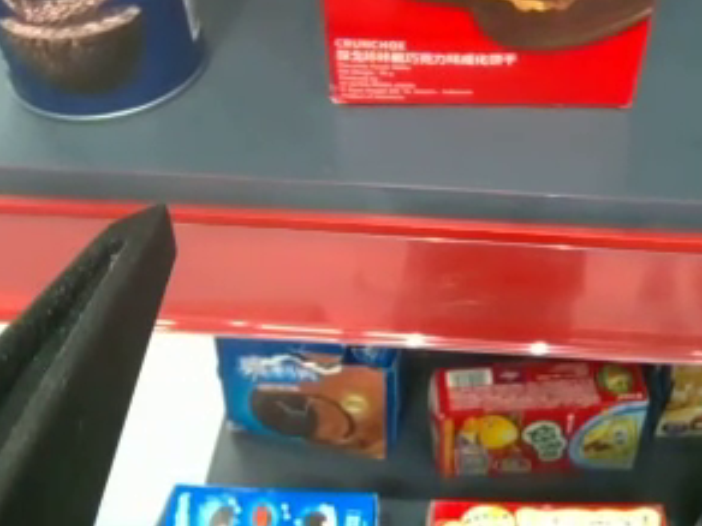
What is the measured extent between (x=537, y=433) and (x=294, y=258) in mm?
361

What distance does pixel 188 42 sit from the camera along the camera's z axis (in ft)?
0.857

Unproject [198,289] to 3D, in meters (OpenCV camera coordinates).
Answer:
(-0.046, 0.008, 0.243)

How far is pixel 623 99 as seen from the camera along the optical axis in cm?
24.2

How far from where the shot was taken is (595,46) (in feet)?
0.752

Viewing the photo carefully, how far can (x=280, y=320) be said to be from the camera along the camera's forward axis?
0.243m

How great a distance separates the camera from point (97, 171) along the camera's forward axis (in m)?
0.241

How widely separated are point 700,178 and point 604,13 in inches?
2.18

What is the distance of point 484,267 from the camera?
22.4cm

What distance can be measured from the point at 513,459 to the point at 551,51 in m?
0.394

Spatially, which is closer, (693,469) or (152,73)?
(152,73)

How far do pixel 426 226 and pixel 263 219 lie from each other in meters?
0.047

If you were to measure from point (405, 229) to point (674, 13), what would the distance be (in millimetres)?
140

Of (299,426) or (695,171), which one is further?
(299,426)

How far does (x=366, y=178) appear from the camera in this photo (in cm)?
23.0

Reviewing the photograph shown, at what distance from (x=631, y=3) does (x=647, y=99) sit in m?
0.038

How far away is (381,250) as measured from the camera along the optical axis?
22.7 centimetres

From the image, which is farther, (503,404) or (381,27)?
(503,404)

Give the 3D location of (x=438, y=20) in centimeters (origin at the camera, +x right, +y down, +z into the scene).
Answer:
(2.6, -7.0, 22.9)

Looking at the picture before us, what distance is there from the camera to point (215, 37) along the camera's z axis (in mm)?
284

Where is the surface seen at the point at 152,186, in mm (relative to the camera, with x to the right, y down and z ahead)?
(-58, -23, 241)
